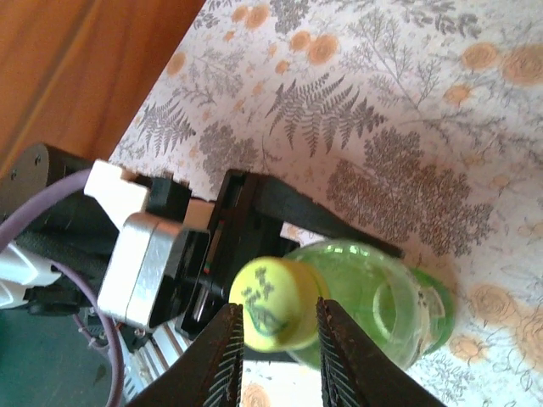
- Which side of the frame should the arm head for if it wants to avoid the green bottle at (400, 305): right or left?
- left
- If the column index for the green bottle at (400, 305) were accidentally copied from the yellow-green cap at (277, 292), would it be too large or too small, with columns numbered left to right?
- too small
